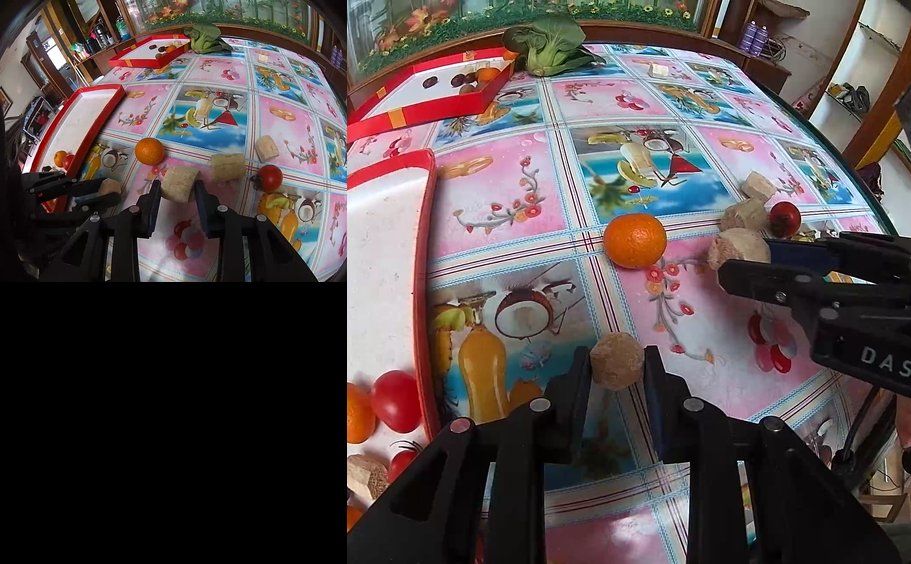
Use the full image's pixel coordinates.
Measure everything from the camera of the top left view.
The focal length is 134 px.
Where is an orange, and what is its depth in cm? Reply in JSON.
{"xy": [150, 151], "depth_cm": 14.5}
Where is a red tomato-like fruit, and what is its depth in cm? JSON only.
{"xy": [270, 178], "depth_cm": 10.5}
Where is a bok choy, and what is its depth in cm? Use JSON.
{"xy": [203, 39], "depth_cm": 27.0}
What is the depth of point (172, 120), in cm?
19.9
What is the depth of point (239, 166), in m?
0.120
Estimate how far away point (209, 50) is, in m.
0.298
